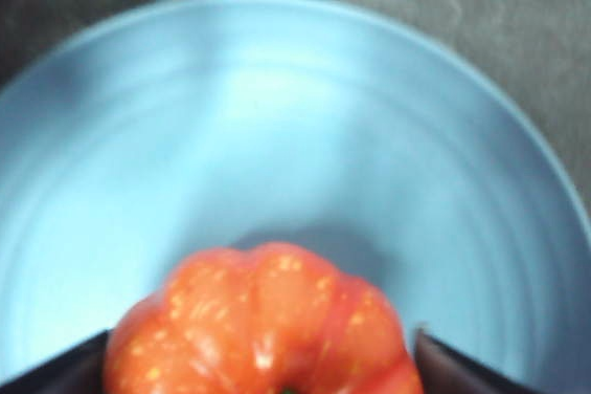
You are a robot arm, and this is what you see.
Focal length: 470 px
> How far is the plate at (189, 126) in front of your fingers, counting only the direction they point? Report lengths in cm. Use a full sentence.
The forward distance from the fingertips along the gripper's pointing direction to the plate at (189, 126) is 4.8cm.
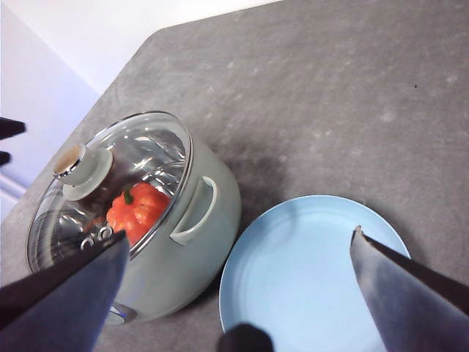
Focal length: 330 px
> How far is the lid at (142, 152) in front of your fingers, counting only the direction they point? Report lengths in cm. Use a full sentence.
The forward distance from the fingertips along the gripper's pointing direction to the lid at (142, 152) is 33.7cm.
